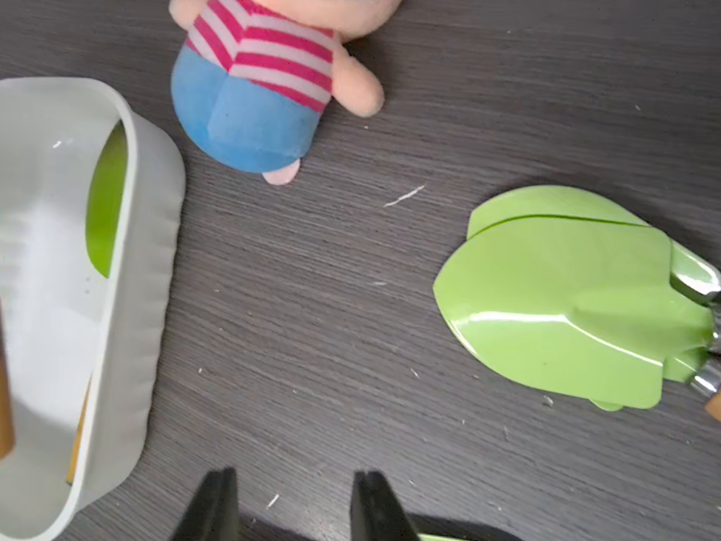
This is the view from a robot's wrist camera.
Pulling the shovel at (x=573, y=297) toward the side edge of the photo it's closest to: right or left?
right
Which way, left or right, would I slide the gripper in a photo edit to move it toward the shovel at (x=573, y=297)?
right
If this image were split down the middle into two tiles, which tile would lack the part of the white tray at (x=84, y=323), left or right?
right
